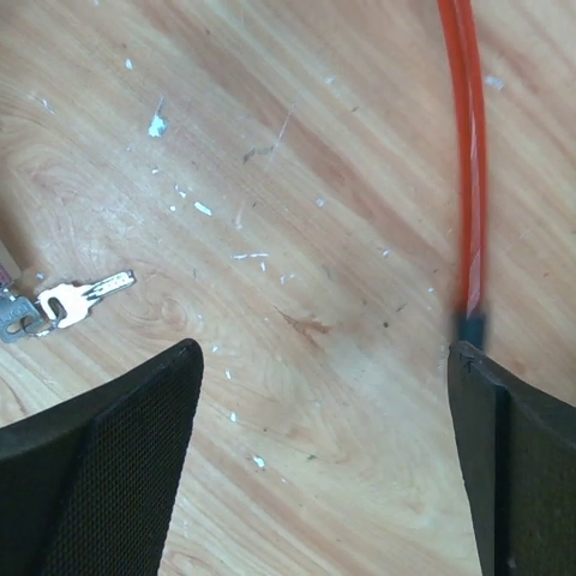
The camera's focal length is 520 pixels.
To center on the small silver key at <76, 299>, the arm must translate left.
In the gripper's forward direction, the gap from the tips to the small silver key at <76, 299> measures sixty-five millimetres.
